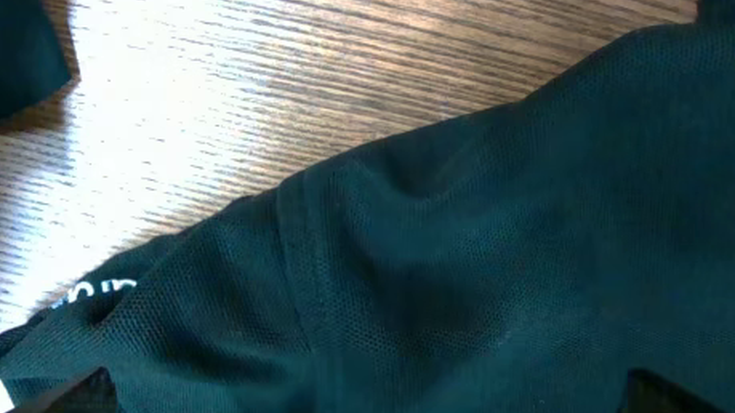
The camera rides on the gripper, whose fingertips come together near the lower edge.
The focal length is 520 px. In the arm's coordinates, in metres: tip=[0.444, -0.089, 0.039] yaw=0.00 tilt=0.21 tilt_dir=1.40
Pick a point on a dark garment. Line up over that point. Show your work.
Dark garment: at (377, 340)
Spot straight below the gripper: (364, 328)
Offset right in the image ≈ 0.003 m
Offset up in the image ≈ -0.003 m
Image right, in the arm's axes = (cos(yaw), sin(yaw)) = (cos(0.00), sin(0.00)) = (1.000, 0.000)
Image up, in the arm's axes = (-sin(yaw), cos(yaw)) = (0.000, 1.000)
Move = offset right × image right + offset up × image up = 0.003 × (1.000, 0.000) + (-0.003) × (0.000, 1.000) = (0.003, -0.003) m
Goal = tip + move = (0.444, -0.089) + (0.003, -0.003) = (0.447, -0.092) m
Distance to move = √(0.003² + (-0.003)²) = 0.004 m
Lined up already (within 0.02 m)? 0.004 < 0.02, so yes
